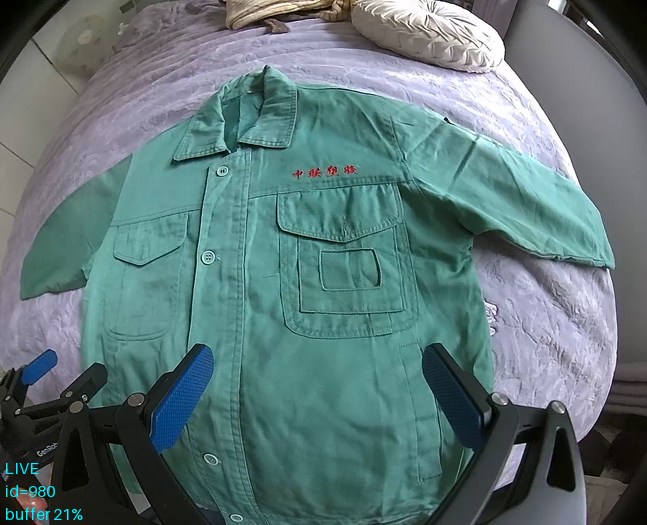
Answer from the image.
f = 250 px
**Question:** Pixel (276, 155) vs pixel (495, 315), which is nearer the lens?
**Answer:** pixel (495, 315)

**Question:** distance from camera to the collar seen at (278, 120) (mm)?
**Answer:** roughly 263mm

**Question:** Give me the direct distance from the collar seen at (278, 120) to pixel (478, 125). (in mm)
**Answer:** roughly 278mm

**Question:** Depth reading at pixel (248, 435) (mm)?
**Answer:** roughly 170mm

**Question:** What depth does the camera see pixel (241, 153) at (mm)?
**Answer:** roughly 256mm

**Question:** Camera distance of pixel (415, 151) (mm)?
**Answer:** roughly 246mm

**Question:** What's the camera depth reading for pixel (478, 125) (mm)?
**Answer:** roughly 253mm

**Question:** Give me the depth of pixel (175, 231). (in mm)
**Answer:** roughly 233mm

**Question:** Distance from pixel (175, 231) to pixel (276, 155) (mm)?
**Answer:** roughly 138mm

